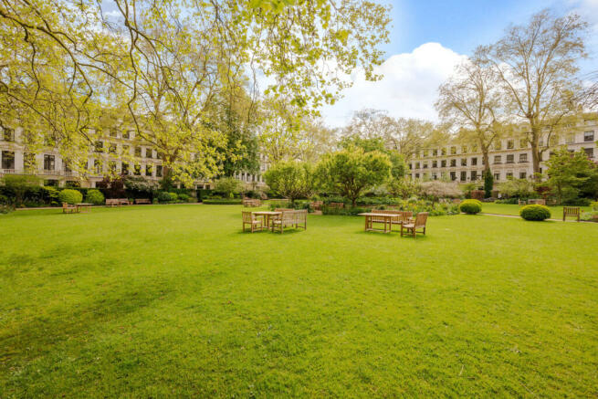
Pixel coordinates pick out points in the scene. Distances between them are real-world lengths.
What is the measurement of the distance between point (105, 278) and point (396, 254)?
25.1 ft

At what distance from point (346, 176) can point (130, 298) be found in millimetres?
15397

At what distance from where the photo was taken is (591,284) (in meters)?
5.41

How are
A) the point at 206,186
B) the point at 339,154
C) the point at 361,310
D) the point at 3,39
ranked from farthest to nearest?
the point at 206,186, the point at 339,154, the point at 3,39, the point at 361,310

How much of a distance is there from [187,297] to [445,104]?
45.2 metres

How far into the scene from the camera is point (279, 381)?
274 centimetres

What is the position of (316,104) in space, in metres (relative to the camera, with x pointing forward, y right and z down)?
(5.26, 0.35, -1.94)

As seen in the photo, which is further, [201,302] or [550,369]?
[201,302]

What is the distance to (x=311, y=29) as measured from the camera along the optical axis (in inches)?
201

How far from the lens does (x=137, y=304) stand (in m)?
4.53

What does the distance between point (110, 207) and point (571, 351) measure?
30912 mm

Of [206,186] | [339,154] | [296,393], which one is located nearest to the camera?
[296,393]

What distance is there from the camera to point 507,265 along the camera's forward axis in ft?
22.2

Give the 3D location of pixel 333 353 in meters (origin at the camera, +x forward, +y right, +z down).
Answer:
(3.17, 0.43, 1.90)

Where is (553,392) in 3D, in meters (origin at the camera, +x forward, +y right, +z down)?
(2.59, 2.57, 1.94)

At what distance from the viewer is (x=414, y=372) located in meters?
2.85

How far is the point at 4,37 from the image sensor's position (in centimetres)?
754

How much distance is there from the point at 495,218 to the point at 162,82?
815 inches

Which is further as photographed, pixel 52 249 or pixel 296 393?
pixel 52 249

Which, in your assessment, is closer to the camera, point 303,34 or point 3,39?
point 303,34

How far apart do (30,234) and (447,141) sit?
5169 cm

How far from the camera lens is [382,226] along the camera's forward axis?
44.0 feet

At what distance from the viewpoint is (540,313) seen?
13.7ft
